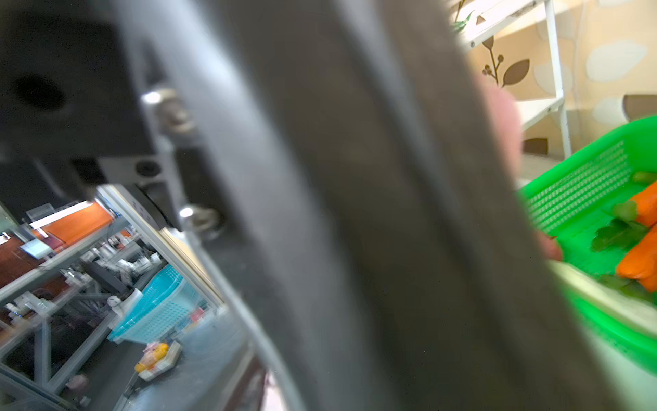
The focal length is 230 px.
Q: Is point [206, 391] nearer the camera than point [190, 260], or is it the reverse? Use a full sentence.
A: Comparing point [206, 391] with point [190, 260], the nearer to the camera is point [206, 391].
Q: What's the length of the vector from point [563, 171] to point [550, 92]? Answer in mm. Use a full sentence.
A: The 3D distance between point [563, 171] and point [550, 92] comes to 265 millimetres.
Q: Of point [569, 159] and point [550, 92], which one is farther from the camera? Use a full sentence.
A: Between point [569, 159] and point [550, 92], the one that lies farther from the camera is point [550, 92].
Q: Can you tell how far point [538, 196] is from the camera? Answer in mm. Use a full sentence.
A: The range from the camera to point [538, 196] is 391 millimetres.
Q: distance camera point [563, 171]
Answer in mm. Use a full sentence.
A: Point [563, 171] lies at roughly 389 millimetres from the camera.
Q: Taking 48 millimetres as the threshold, is point [246, 376] beyond it from the camera? True or false?
A: true
